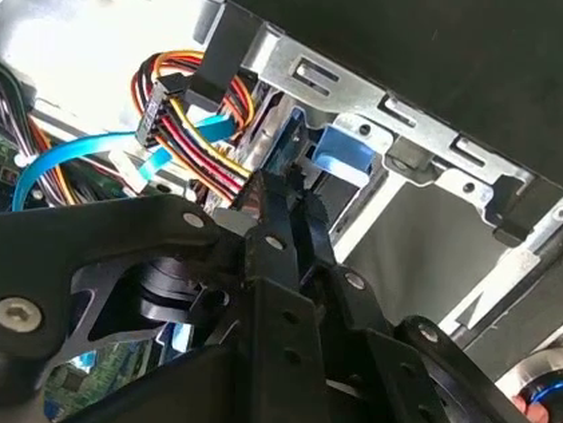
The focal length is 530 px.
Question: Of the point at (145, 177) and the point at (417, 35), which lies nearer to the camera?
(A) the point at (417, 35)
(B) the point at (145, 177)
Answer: A

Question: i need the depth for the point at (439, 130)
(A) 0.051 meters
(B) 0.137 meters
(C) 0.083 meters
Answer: B

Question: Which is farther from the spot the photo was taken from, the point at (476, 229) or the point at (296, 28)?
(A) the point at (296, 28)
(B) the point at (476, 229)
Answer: B

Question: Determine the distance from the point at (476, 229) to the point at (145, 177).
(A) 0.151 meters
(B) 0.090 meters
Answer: A

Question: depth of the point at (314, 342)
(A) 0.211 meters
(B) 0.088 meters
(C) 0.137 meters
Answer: B

